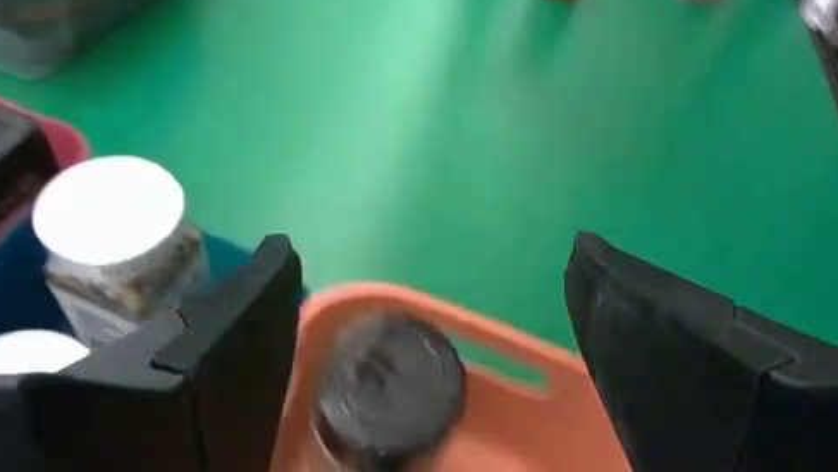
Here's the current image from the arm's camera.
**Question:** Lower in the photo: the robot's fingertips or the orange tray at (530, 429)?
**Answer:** the orange tray at (530, 429)

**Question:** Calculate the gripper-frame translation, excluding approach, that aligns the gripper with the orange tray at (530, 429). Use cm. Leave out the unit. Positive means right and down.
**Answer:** [+5.2, +12.4]

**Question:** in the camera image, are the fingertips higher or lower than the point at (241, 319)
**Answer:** higher

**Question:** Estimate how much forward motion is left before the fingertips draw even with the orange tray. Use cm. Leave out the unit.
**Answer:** 8.2

